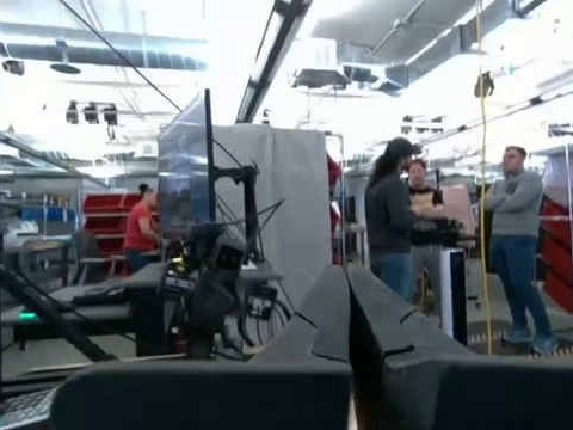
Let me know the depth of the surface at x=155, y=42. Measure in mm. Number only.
3553
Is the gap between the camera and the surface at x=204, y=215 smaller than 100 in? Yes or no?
yes
